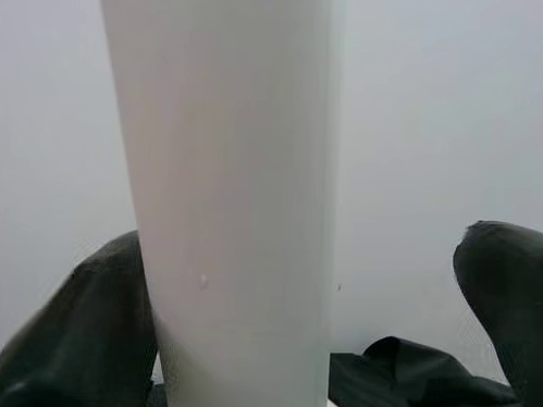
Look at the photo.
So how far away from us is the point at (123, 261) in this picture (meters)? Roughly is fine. 0.07 meters
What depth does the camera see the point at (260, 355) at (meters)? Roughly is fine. 0.07 meters
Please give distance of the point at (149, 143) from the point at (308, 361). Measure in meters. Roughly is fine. 0.05 meters
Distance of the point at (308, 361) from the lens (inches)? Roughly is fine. 3 inches
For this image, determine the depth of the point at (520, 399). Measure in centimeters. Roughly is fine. 8 centimeters
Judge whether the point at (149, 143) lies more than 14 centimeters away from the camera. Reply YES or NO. NO
